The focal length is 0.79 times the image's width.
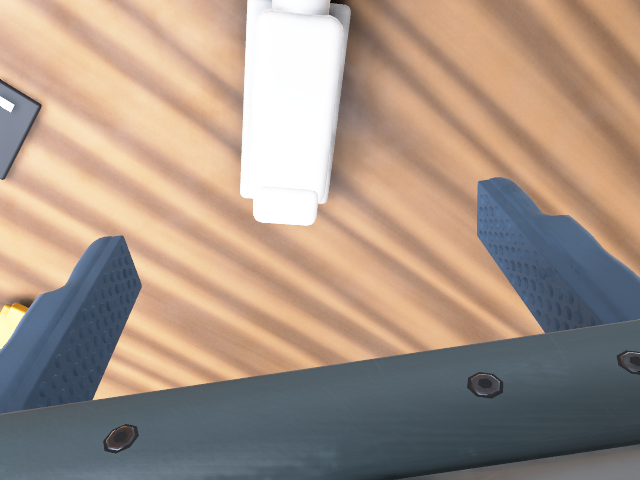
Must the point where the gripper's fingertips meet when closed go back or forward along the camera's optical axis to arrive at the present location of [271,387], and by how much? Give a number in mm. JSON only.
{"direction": "back", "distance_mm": 89}

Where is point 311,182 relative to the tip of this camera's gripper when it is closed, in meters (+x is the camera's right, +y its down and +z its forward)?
(0.000, -0.033, 0.145)

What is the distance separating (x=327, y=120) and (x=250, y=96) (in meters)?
0.062

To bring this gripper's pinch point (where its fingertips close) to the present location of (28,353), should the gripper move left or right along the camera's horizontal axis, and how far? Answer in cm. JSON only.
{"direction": "left", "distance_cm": 5.8}

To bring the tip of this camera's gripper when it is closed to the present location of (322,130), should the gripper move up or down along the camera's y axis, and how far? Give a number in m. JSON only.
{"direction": "up", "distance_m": 0.062}

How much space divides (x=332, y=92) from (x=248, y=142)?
7.7 cm

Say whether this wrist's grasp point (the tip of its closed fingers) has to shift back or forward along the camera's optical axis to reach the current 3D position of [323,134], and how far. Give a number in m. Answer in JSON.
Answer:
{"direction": "forward", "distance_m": 0.132}

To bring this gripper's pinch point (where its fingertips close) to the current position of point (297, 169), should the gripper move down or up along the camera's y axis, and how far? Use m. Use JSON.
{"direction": "up", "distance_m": 0.040}

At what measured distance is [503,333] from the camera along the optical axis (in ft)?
1.458

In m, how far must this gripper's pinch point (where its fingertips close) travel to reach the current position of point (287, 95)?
0.144

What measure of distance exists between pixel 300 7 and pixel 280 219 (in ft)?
0.395

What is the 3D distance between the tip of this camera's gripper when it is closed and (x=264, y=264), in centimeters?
23.7

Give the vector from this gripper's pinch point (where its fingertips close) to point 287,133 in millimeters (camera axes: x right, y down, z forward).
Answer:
(-14, -60, 130)

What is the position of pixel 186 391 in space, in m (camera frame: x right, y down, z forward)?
(-0.020, 0.023, 0.076)

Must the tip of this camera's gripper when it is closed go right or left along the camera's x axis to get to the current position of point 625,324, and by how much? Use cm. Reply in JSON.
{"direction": "right", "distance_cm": 5.0}

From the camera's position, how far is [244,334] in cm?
42.8

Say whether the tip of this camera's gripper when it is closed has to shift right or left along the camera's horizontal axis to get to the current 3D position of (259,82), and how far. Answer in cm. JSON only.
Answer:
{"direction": "left", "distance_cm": 2.8}

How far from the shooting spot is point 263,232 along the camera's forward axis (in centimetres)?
38.3

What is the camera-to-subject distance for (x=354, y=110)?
342mm

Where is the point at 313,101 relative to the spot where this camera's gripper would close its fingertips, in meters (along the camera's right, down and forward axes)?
(0.001, -0.076, 0.122)
